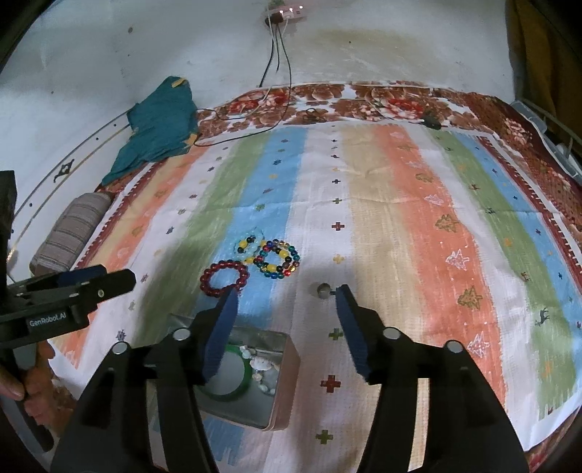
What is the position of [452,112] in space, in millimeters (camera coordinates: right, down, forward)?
(618, -479, 585)

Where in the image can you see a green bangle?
(236,385)

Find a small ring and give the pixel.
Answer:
(322,290)

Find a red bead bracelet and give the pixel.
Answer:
[224, 278]

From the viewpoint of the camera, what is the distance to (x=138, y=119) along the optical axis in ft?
2.84

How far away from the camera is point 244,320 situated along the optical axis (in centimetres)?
27.0

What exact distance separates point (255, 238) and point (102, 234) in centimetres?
50.6

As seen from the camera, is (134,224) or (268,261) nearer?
(268,261)

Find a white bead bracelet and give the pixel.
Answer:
(260,368)

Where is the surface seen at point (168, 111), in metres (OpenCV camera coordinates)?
(-0.578, -0.598, 0.816)

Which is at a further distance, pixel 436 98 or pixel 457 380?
pixel 436 98

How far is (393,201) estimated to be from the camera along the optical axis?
14.28 inches

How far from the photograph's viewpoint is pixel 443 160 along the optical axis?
0.44 meters

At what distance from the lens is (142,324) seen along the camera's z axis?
0.28 m

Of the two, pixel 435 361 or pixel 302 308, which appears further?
pixel 302 308

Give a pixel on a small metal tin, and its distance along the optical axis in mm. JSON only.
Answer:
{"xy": [287, 378], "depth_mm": 169}

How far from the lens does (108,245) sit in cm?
43.9

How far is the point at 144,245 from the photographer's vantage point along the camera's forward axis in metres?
0.40

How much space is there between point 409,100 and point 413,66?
23.0 cm

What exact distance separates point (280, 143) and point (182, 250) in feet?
1.33

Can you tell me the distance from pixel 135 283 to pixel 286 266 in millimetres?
208

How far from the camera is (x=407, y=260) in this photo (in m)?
0.28

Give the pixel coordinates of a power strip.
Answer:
(284, 14)
